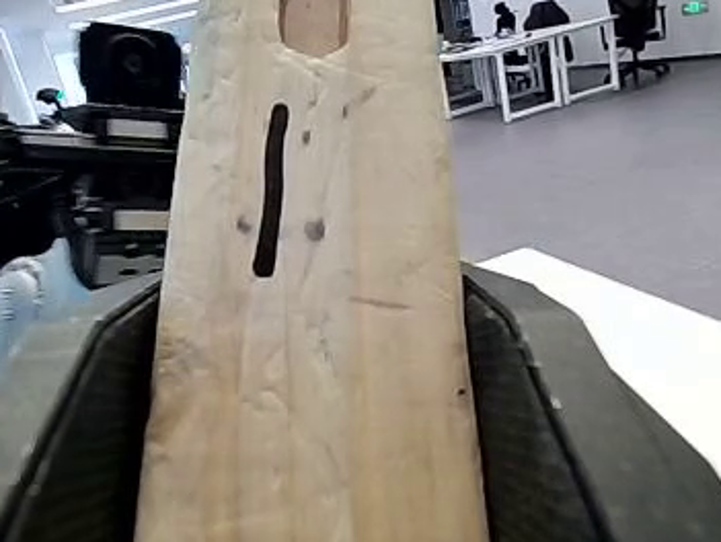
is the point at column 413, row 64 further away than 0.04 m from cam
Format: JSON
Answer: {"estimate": true}
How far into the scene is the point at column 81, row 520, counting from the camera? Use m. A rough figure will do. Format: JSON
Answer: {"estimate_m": 0.06}
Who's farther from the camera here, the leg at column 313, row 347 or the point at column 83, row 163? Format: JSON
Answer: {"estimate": "point at column 83, row 163"}
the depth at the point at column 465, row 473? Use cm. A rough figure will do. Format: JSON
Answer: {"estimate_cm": 7}
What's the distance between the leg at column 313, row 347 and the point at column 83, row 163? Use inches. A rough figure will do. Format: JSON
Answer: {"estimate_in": 7}
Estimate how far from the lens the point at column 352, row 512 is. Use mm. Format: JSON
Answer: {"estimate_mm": 71}
